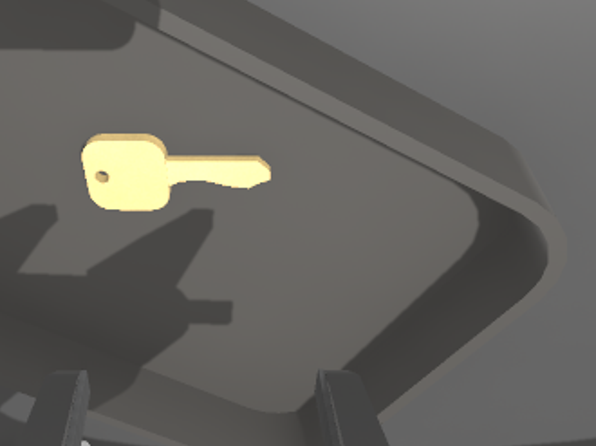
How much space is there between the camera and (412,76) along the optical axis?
0.157 metres

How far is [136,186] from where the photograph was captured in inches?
6.54

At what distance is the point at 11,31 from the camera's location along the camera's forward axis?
14.2cm

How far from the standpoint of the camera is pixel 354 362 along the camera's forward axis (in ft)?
0.713

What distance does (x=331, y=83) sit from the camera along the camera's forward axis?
5.28 inches

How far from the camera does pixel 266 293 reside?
0.645 feet

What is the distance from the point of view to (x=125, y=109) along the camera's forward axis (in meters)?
0.156

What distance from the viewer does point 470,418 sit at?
0.793ft

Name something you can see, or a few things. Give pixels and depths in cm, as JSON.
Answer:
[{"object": "key", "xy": [154, 170], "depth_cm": 16.3}]

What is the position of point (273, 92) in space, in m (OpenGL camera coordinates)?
(-0.006, 0.031, -0.155)
